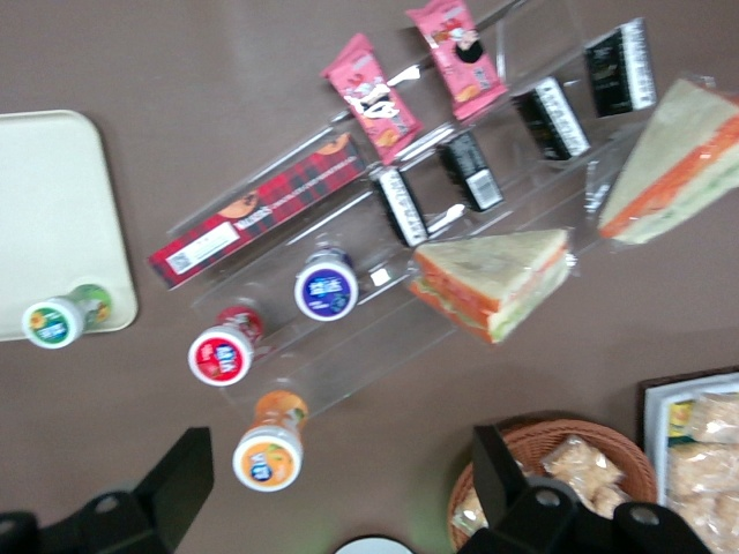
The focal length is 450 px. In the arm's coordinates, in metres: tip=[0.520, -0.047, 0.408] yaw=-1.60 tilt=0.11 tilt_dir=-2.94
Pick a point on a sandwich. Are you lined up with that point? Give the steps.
Sandwich: pixel (486, 282)
Spot straight below the gripper: (359, 243)
Error right in the image ≈ 0.097 m
Error up in the image ≈ 0.006 m (measured parallel to the ground, though from here the point appears below the landing spot)
Image right, in the arm's axes = (cos(yaw), sin(yaw)) = (cos(-1.60), sin(-1.60)) = (-0.029, -1.000)
Image up, in the arm's axes = (-sin(yaw), cos(yaw)) = (1.000, -0.029)
Move = error right · image right + error up · image up = 0.097 · (-0.029, -1.000) + 0.006 · (1.000, -0.029) = (0.003, -0.097) m
Goal = tip + move = (0.520, -0.047) + (0.003, -0.097) = (0.523, -0.144) m
Length of the move = √(0.003² + (-0.097)²) = 0.097 m
Lined up (within 0.02 m)? 0.097 ≥ 0.02, so no
